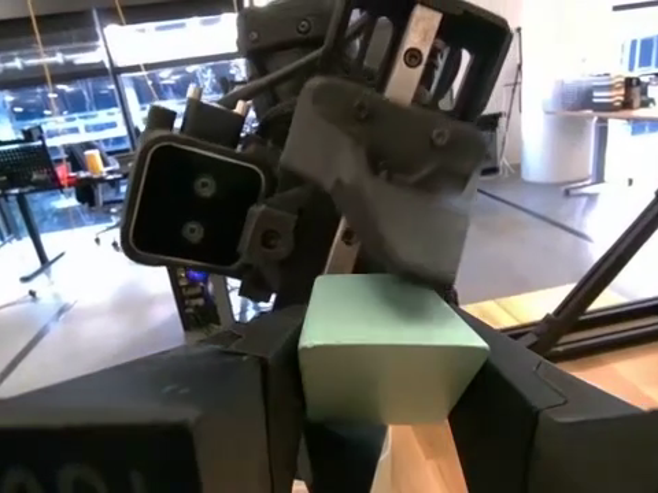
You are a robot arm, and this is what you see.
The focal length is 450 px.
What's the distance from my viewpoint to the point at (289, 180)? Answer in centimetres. 16.1
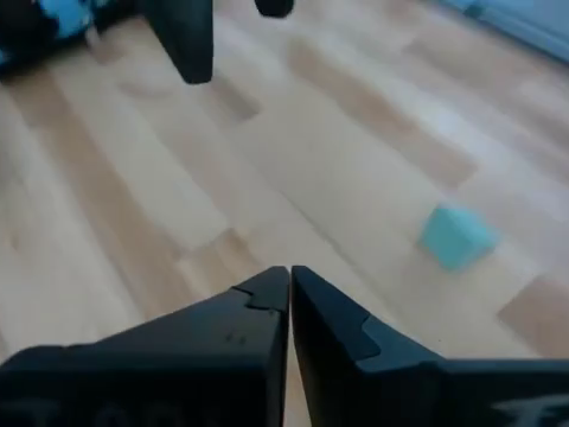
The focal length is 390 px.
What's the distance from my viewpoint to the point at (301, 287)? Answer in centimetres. 8.9
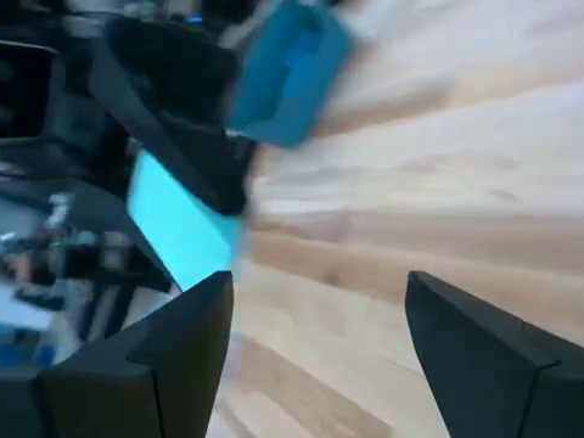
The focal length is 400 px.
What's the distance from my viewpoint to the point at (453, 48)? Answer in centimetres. 36.7
